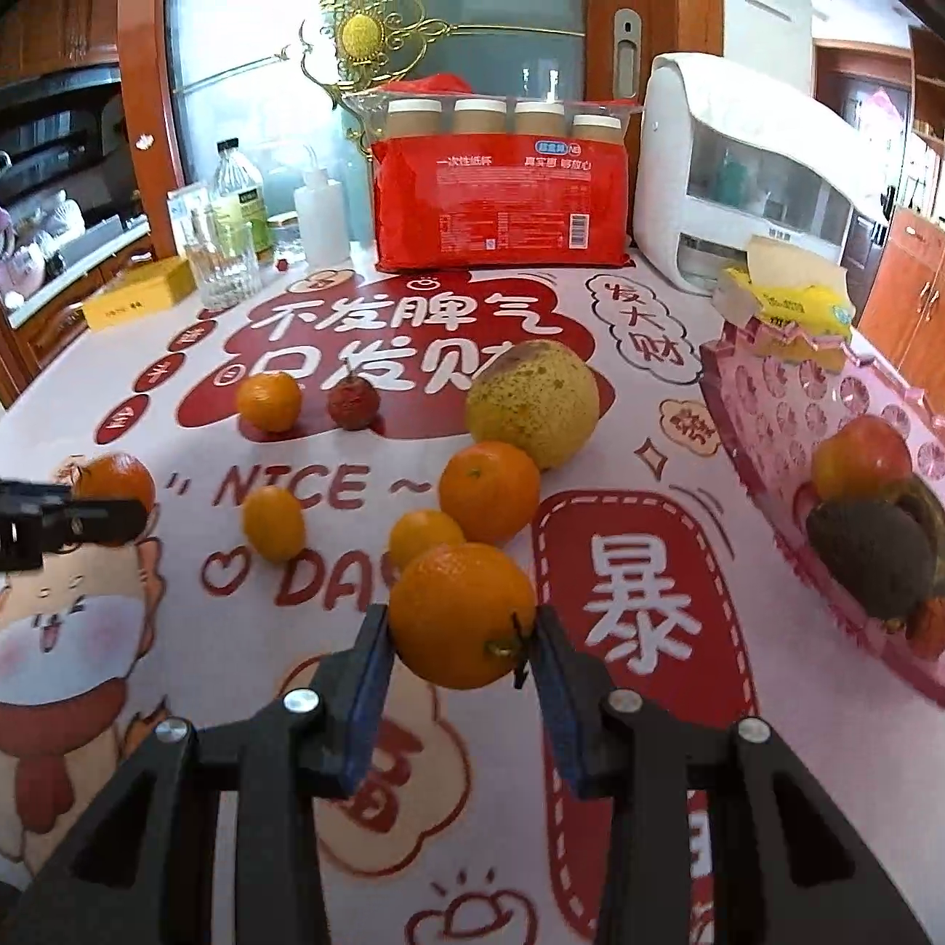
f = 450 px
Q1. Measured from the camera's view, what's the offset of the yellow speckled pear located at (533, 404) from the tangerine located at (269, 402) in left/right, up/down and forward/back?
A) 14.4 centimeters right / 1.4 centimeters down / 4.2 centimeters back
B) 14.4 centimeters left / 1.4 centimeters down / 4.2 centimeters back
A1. A) 14.4 centimeters right / 1.4 centimeters down / 4.2 centimeters back

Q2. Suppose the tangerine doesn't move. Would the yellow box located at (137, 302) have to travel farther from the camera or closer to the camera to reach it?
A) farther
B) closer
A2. B) closer

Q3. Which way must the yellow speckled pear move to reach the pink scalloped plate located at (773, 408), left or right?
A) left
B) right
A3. B) right

